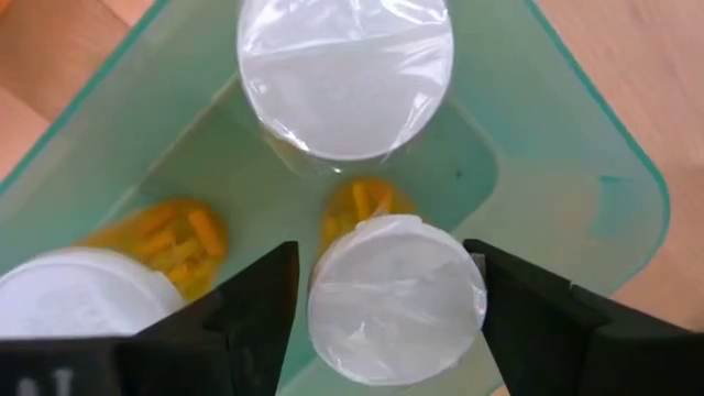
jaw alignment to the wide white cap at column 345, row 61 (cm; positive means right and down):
-1.2, -5.6
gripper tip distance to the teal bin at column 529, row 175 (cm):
8.8
